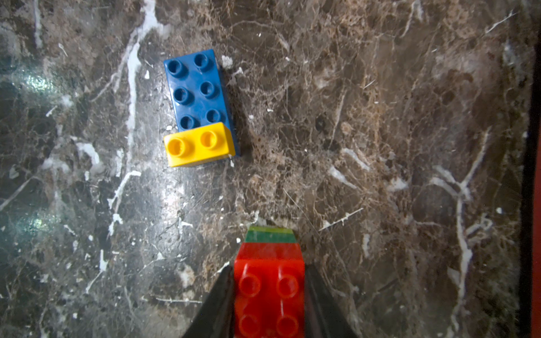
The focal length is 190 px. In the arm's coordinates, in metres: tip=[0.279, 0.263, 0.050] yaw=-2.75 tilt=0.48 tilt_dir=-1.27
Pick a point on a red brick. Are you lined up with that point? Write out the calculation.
Red brick: at (269, 293)
Where the gripper would land: (271, 276)
Error right in the picture ≈ 0.000 m
Error up in the picture ≈ -0.001 m
Picture right, in the arm's axes = (cos(yaw), sin(yaw)) = (cos(-2.75), sin(-2.75)) = (-0.924, -0.382)
Picture up, in the arm's axes = (-sin(yaw), cos(yaw)) = (0.382, -0.924)
Move = error right × picture right + error up × picture up = 0.000 × (-0.924, -0.382) + (-0.001) × (0.382, -0.924) = (0.000, 0.001) m
Target = tip + move = (0.279, 0.263) + (0.000, 0.001) = (0.279, 0.264) m
Distance to move = √(0.000² + 0.001²) = 0.001 m
Lined up (within 0.02 m)? 0.001 < 0.02, so yes
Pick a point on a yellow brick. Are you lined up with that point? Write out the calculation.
Yellow brick: at (199, 145)
Where the gripper would land: (271, 276)
Error right in the picture ≈ -0.038 m
Error up in the picture ≈ 0.061 m
Picture right, in the arm's axes = (cos(yaw), sin(yaw)) = (cos(-2.75), sin(-2.75)) = (-0.924, -0.382)
Picture up, in the arm's axes = (-sin(yaw), cos(yaw)) = (0.382, -0.924)
Move = error right × picture right + error up × picture up = -0.038 × (-0.924, -0.382) + 0.061 × (0.382, -0.924) = (0.058, -0.042) m
Target = tip + move = (0.279, 0.263) + (0.058, -0.042) = (0.337, 0.221) m
Distance to move = √(0.058² + (-0.042)²) = 0.072 m
Lined up (within 0.02 m)? 0.072 ≥ 0.02, so no
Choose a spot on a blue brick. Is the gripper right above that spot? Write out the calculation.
Blue brick: at (195, 87)
Where the gripper would land: (271, 276)
Error right in the picture ≈ -0.046 m
Error up in the picture ≈ 0.096 m
Picture right, in the arm's axes = (cos(yaw), sin(yaw)) = (cos(-2.75), sin(-2.75)) = (-0.924, -0.382)
Picture up, in the arm's axes = (-sin(yaw), cos(yaw)) = (0.382, -0.924)
Move = error right × picture right + error up × picture up = -0.046 × (-0.924, -0.382) + 0.096 × (0.382, -0.924) = (0.079, -0.071) m
Target = tip + move = (0.279, 0.263) + (0.079, -0.071) = (0.358, 0.192) m
Distance to move = √(0.079² + (-0.071)²) = 0.106 m
Lined up (within 0.02 m)? 0.106 ≥ 0.02, so no
